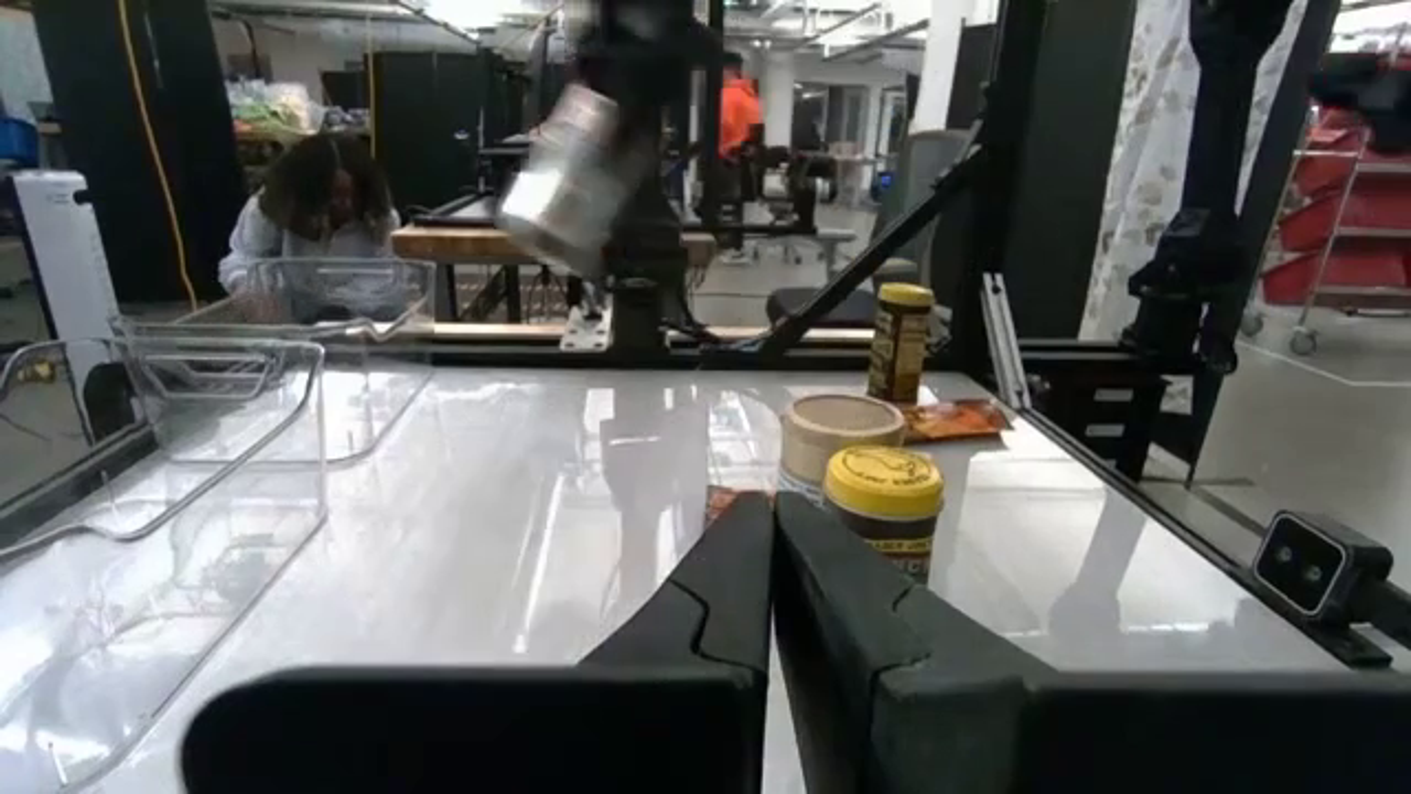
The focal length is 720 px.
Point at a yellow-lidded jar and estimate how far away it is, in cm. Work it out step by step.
Position in the image: (885, 484)
Opposite edges: (825, 498), (936, 520)
Apparent size = sqrt((936 - 825)^2 + (520 - 498)^2) = 113 px
Actual size ≈ 4.4 cm
Distance from the camera = focal length * actual size / apparent size = 720 * 4.4 / 113 = 28.0 cm
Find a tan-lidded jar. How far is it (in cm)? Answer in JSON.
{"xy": [830, 422], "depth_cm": 34.9}
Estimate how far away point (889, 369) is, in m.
0.677
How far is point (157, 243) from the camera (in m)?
3.813
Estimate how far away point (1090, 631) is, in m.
0.372
